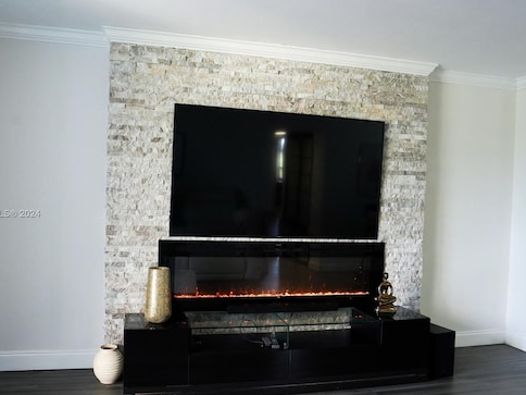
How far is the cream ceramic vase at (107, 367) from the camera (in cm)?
327.9
